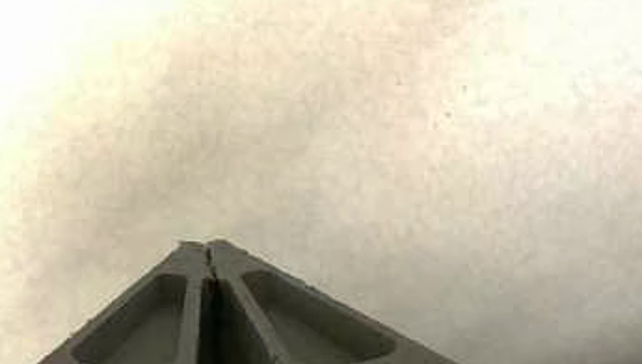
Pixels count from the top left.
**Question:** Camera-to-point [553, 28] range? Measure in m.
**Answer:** about 0.204 metres

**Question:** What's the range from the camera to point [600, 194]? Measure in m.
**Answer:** about 0.206 metres

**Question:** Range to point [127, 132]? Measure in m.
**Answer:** about 0.204 metres

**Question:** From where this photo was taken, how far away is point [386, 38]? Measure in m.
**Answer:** about 0.203 metres

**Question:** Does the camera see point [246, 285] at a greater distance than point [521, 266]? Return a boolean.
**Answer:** false

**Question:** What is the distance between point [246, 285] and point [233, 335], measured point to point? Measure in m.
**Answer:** about 0.008 metres

